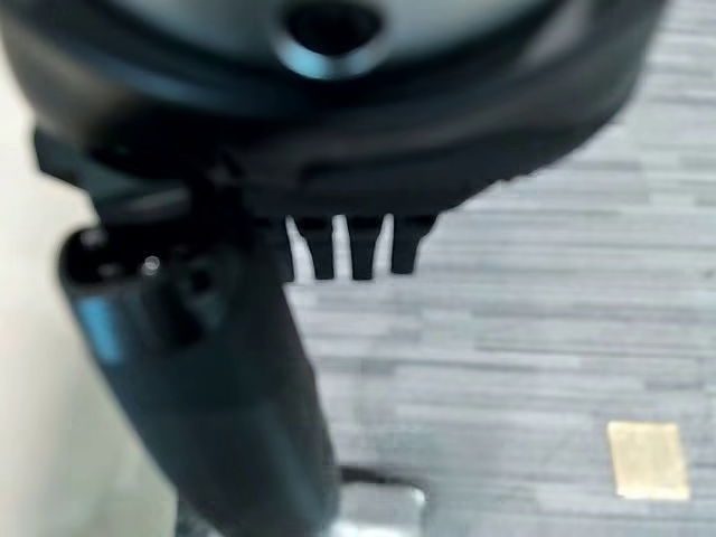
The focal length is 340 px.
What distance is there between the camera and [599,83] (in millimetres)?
50

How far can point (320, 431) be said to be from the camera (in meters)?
0.092

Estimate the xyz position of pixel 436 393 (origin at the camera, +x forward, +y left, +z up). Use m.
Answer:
(0.612, -0.144, -0.206)

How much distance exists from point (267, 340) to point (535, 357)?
0.652 metres

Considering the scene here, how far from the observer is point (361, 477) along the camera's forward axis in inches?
22.89

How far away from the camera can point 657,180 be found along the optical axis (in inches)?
27.00

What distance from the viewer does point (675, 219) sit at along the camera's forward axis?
655 mm

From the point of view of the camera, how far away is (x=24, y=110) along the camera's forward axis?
1.380ft

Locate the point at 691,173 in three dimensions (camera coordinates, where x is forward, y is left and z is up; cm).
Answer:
(67.9, -67.9, 21.5)

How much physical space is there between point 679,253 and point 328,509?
819 millimetres

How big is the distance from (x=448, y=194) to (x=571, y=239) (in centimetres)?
73.8

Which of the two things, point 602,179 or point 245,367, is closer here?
point 245,367

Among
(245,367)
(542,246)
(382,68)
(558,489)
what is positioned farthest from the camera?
(542,246)

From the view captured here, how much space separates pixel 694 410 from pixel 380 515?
53.8cm

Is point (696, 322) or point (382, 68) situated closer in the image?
point (382, 68)

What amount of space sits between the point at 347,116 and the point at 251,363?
0.047m

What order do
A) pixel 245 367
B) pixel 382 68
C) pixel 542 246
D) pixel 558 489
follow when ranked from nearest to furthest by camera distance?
pixel 382 68, pixel 245 367, pixel 558 489, pixel 542 246

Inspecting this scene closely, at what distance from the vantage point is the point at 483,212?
72.6 centimetres

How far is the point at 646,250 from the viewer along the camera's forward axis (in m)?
0.645

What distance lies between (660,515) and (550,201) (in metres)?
0.564

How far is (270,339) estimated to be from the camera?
0.225 feet

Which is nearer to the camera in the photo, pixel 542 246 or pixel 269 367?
pixel 269 367

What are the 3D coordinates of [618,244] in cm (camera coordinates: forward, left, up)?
(65.8, -50.7, 6.9)
